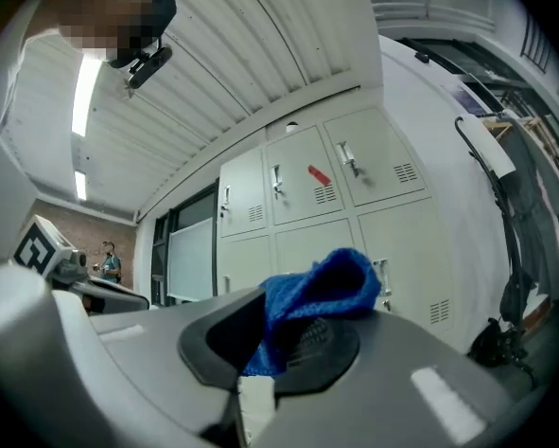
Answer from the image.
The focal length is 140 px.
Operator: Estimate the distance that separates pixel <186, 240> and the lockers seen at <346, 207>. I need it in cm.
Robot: Approximately 248.9 cm.
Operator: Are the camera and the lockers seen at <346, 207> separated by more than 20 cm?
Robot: yes
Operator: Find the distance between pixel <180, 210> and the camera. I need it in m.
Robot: Roughly 2.598 m.
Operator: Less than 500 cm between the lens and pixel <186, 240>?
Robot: yes
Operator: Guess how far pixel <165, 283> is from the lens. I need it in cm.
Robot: Roughly 211.9 cm from the viewpoint.
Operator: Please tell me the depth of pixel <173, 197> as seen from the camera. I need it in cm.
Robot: Looks like 235.3 cm.
